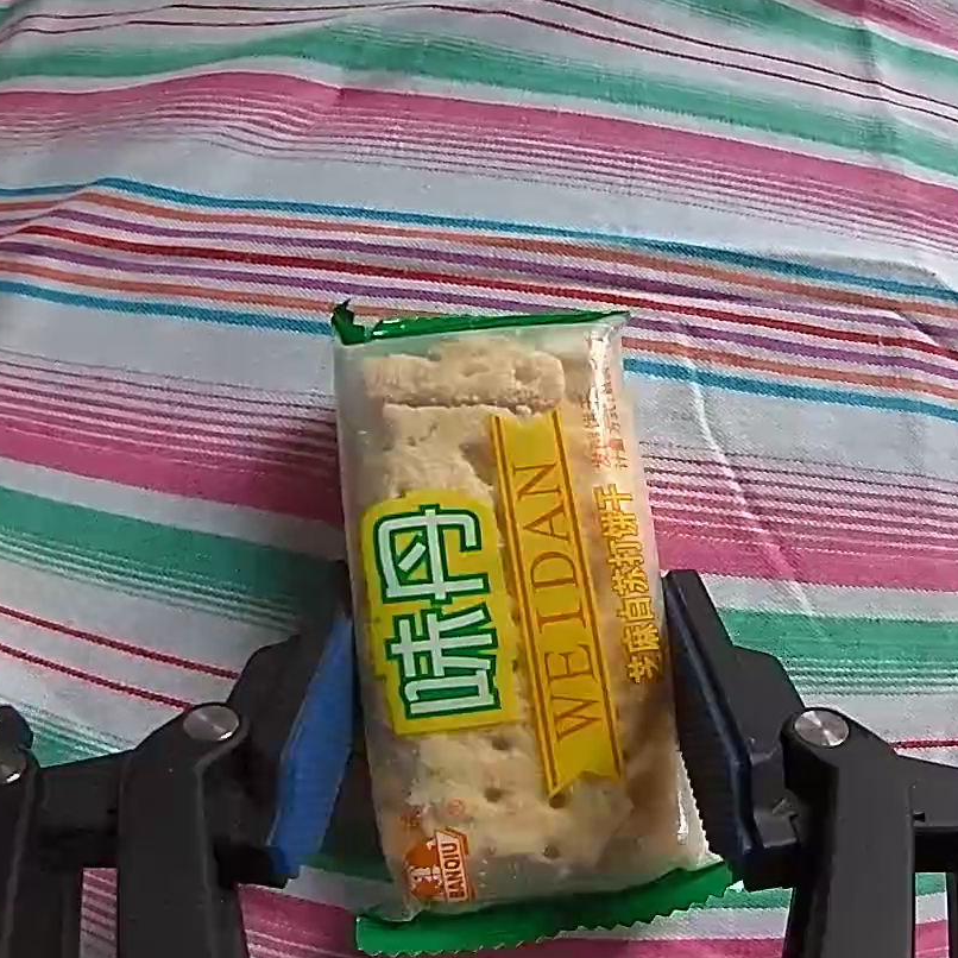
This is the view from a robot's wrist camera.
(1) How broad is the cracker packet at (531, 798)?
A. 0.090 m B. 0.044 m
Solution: B
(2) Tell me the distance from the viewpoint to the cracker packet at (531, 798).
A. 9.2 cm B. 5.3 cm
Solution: A
